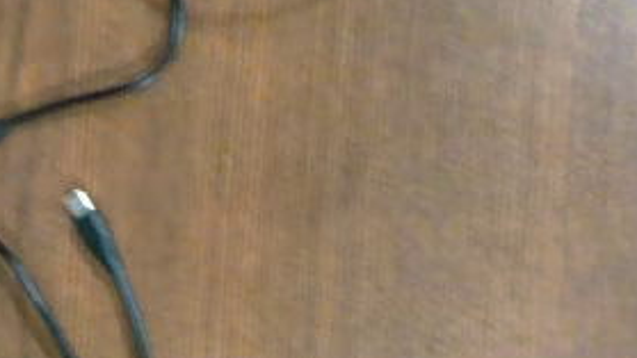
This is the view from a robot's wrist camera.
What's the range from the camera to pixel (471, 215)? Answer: 24.1 centimeters.
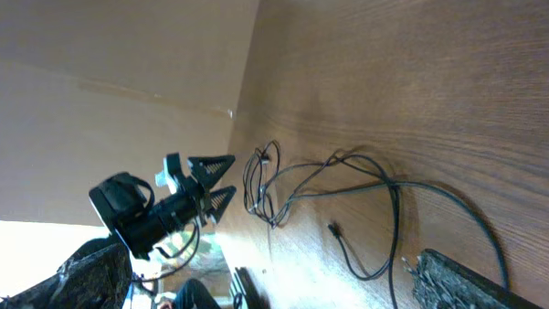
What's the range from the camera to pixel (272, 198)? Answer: 57.9 centimeters.
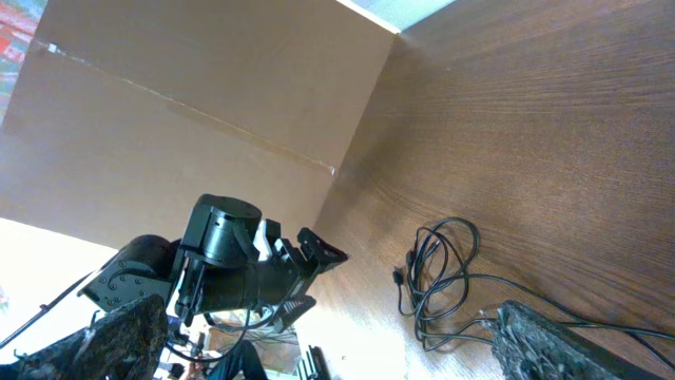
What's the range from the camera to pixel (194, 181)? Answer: 87.7 centimeters.
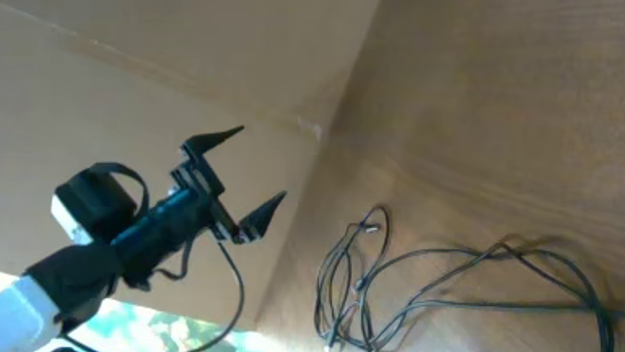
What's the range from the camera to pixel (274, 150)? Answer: 94.4 centimeters.
